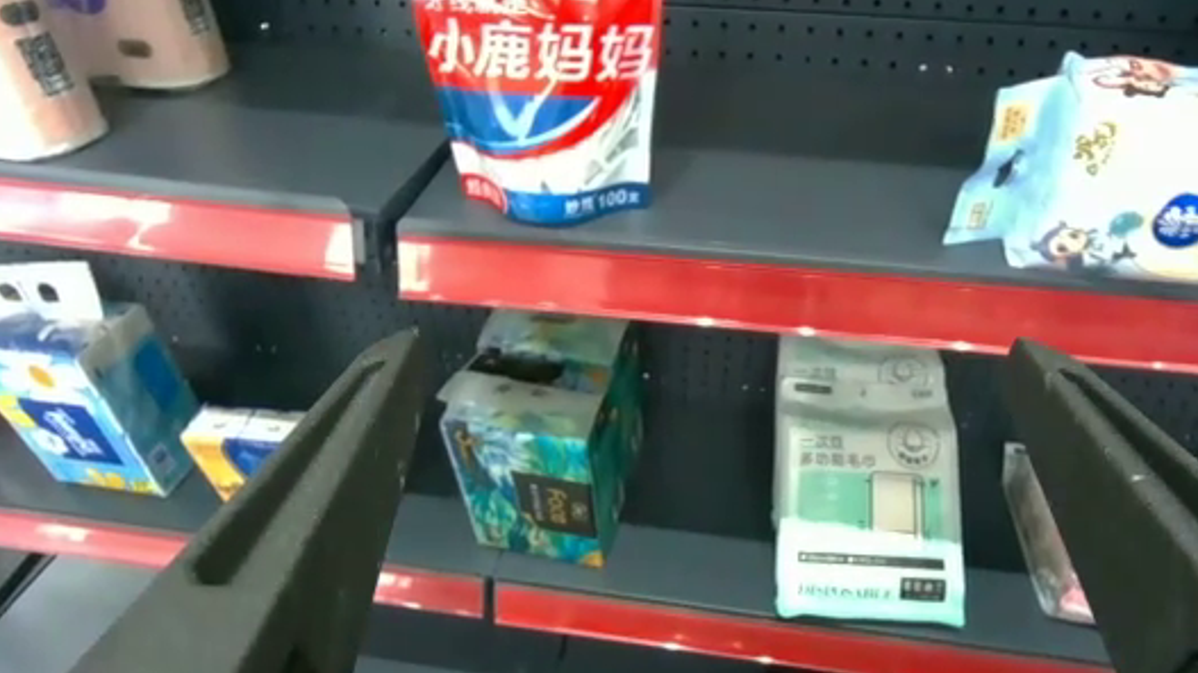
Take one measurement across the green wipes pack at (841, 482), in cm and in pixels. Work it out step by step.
True span ~ 16.9 cm
Edges: (776, 482), (958, 482)
Apparent span = 958 - 776 = 182 px
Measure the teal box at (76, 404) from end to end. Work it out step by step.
True span ~ 17.0 cm
Edges: (27, 445), (157, 338)
Apparent span = sqrt((157 - 27)**2 + (445 - 338)**2) = 168 px
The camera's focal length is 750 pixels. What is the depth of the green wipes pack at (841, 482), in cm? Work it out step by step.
Distance from the camera = focal length * true span / apparent span = 750 * 16.9 / 182 = 69.6 cm
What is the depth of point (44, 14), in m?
0.470
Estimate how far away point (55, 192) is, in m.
0.466
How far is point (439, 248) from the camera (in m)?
0.450
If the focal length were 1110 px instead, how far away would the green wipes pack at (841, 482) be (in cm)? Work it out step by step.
Distance from the camera = focal length * true span / apparent span = 1110 * 16.9 / 182 = 103.1 cm
